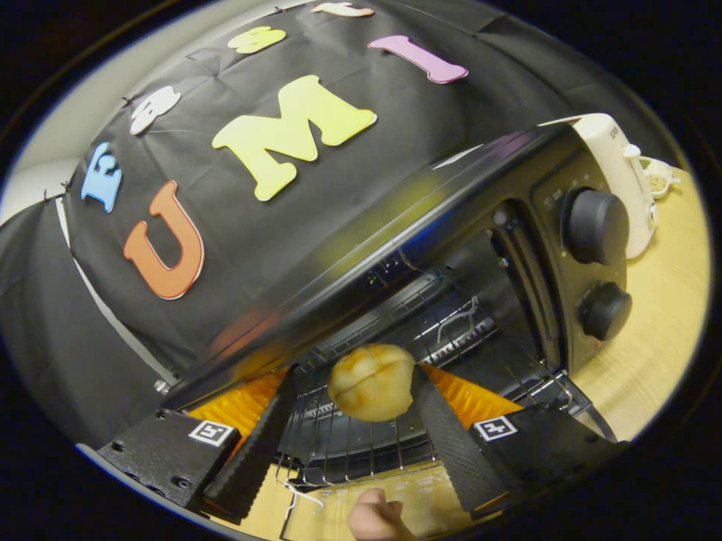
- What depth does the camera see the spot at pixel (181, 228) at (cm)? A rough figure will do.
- 49 cm
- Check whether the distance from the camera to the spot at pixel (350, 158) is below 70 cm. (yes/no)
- yes
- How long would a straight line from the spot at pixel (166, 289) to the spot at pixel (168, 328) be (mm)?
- 142 mm
